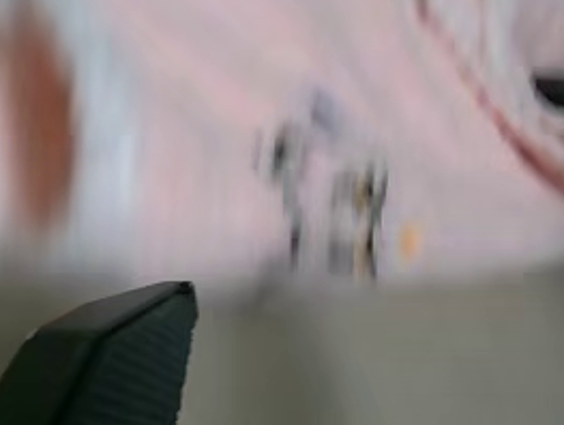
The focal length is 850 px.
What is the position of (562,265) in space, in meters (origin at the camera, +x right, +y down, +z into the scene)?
(0.104, 0.019, 0.304)

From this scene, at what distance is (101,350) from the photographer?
7.8 cm

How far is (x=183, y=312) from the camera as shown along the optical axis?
10.3cm

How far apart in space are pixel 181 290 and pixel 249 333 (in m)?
0.064

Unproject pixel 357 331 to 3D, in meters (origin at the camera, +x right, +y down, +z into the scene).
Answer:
(0.017, 0.027, 0.192)

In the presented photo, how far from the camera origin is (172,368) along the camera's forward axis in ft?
0.323

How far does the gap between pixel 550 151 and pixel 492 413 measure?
11.7 centimetres

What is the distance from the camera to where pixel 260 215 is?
17.6 cm

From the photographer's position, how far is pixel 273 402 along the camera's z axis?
0.163 m

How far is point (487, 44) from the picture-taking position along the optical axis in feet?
1.016

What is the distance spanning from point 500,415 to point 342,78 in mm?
102

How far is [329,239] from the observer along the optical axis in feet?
0.632

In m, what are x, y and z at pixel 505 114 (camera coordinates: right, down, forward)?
(0.079, -0.035, 0.294)

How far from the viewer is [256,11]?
22.1 centimetres

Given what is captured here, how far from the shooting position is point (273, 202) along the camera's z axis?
0.595 feet
